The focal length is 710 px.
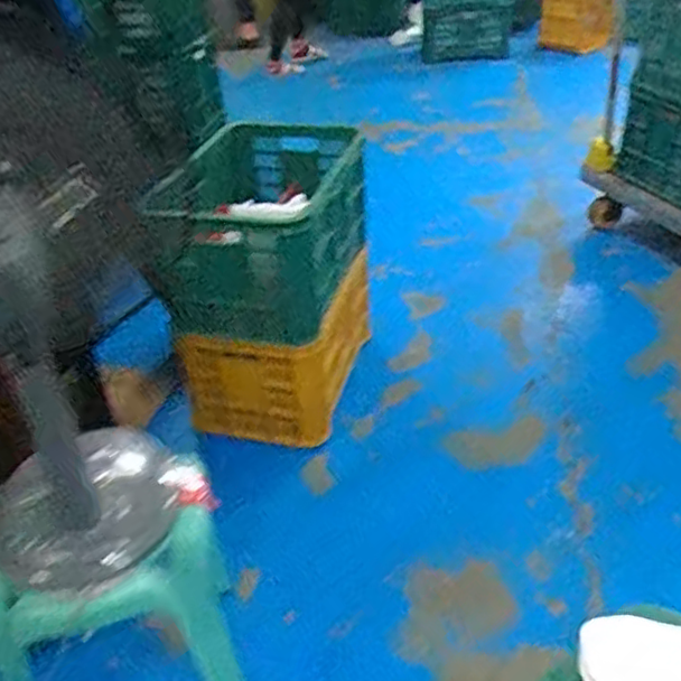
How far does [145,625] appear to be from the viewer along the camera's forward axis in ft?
4.252

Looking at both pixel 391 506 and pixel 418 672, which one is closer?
pixel 418 672

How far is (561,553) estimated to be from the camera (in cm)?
141.1

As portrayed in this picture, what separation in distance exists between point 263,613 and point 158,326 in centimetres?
65.7

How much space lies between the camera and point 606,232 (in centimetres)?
244.0

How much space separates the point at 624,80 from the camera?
86.48 inches

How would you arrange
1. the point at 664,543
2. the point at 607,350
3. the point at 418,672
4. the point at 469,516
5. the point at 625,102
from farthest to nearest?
the point at 625,102
the point at 607,350
the point at 469,516
the point at 664,543
the point at 418,672

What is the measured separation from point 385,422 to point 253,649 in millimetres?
617

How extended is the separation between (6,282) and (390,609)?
87.6cm

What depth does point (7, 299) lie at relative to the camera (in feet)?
3.602

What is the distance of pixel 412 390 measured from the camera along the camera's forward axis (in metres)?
1.797

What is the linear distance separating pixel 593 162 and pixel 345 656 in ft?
6.105

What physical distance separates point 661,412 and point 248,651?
1.101 m

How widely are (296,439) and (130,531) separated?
0.773m

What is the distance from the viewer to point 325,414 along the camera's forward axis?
1.676 metres

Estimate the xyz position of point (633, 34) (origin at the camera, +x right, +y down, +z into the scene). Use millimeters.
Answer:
(865, -904, 2097)

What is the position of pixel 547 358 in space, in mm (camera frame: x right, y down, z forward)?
(556, 50, 1912)

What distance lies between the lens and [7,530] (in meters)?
0.927

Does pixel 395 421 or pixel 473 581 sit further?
pixel 395 421

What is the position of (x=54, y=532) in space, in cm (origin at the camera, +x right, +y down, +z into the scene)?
(-36.2, 24.3, 89.9)

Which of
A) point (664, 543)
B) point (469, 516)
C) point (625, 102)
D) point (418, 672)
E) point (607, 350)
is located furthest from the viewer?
point (625, 102)

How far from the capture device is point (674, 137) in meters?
2.111

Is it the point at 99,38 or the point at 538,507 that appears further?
the point at 99,38
